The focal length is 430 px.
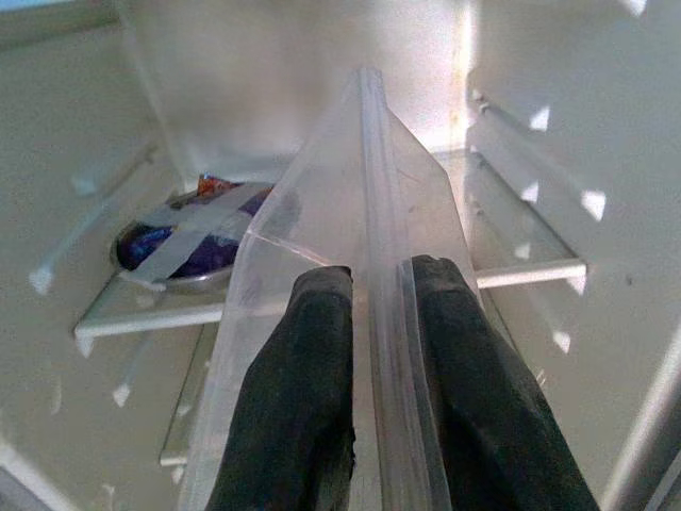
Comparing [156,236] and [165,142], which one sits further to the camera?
[165,142]

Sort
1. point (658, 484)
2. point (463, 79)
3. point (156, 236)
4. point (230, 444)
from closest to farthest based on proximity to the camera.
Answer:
point (230, 444) → point (658, 484) → point (156, 236) → point (463, 79)

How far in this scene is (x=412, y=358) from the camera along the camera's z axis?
0.071 metres

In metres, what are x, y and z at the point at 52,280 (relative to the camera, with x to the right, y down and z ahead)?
(-0.198, 0.022, 0.294)

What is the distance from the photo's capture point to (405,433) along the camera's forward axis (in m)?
0.068

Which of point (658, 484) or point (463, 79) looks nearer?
point (658, 484)

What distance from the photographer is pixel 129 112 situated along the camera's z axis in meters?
0.411

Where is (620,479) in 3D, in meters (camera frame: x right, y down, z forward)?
(0.170, 0.140, 0.260)

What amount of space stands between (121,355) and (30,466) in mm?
102

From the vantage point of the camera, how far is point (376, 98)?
0.435ft

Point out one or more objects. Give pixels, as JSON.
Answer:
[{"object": "clear plastic shelf panel", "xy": [351, 201]}]

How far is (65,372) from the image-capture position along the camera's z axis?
0.977ft

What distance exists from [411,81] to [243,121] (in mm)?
180

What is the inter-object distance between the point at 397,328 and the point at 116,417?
35.0cm

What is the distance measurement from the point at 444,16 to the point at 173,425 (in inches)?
18.27

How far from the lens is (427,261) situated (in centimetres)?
8.9

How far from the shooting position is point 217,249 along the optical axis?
31.5 cm

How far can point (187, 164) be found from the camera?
1.600ft
